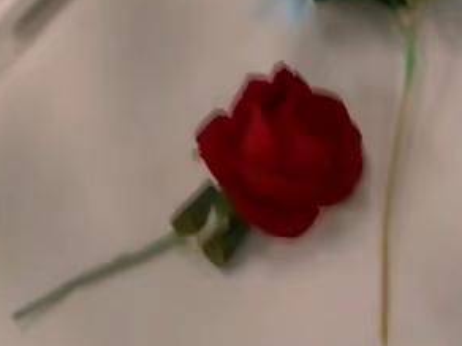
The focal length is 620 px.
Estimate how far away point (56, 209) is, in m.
0.533
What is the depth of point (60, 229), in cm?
52.0
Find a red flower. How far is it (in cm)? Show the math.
Position in the image: (279, 154)
Edge pixels: (232, 203), (337, 98)
Size in pixels = √((337 − 232)² + (203 − 98)²) = 148 px
Actual size ≈ 8.6 cm
Distance = focal length × actual size / size in pixels = 620 × 8.6 / 148 = 36.0 cm
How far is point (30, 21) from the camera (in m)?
0.674
